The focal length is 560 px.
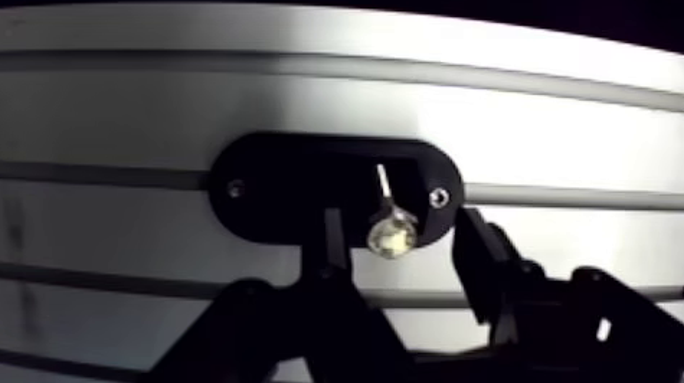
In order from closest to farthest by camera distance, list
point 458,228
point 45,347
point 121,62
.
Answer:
1. point 458,228
2. point 121,62
3. point 45,347

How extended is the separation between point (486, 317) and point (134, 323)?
0.539 ft

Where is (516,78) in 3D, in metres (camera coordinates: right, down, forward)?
(0.077, -0.049, 0.232)

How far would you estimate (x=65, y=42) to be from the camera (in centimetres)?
20.8

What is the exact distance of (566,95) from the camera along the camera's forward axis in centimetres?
23.3

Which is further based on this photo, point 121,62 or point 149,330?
point 149,330

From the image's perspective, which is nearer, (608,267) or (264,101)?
(264,101)

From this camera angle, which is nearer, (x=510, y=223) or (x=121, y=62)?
(x=121, y=62)

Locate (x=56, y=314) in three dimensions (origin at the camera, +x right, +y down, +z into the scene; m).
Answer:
(-0.136, 0.060, 0.235)

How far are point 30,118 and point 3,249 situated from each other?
0.066 m

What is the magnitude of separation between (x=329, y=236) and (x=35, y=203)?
0.488 feet

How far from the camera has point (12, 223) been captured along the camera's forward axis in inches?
8.79

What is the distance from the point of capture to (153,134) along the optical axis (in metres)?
0.220

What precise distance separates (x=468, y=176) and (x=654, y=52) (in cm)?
11.3

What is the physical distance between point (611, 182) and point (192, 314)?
0.204 m

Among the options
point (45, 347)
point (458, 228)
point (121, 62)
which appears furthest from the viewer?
point (45, 347)

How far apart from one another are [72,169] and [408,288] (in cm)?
15.9

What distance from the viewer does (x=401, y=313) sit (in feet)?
0.811

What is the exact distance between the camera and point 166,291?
0.239 metres

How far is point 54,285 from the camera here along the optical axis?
0.762 feet

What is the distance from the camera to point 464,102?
0.227 meters

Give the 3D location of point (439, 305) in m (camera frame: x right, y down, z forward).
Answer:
(0.046, 0.053, 0.250)

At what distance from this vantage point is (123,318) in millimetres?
238
